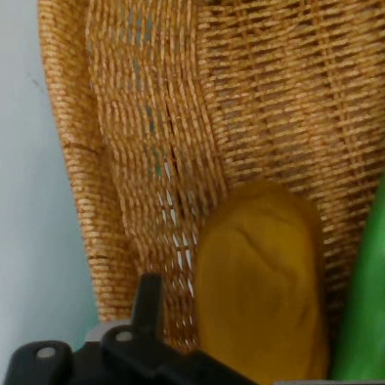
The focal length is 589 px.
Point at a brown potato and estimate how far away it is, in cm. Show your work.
Position in the image: (263, 282)
Edge pixels: (193, 287), (322, 279)
Size in pixels = sqrt((322 - 193)^2 + (287 - 279)^2) = 129 px
Physical size ≈ 4.9 cm
Distance from the camera = focal length * physical size / size in pixels = 589 * 4.9 / 129 = 22.4 cm
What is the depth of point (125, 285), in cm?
23.1
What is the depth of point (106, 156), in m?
0.249
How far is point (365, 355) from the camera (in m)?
0.230
